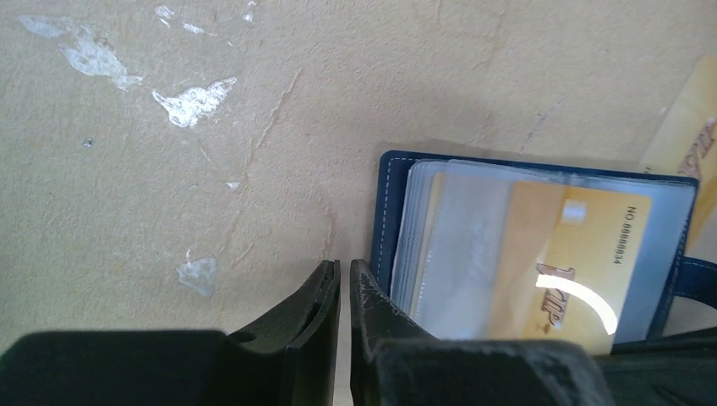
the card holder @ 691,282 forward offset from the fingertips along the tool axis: 1.4 cm.
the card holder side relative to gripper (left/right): Right.
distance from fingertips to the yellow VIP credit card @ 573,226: 9.8 cm.
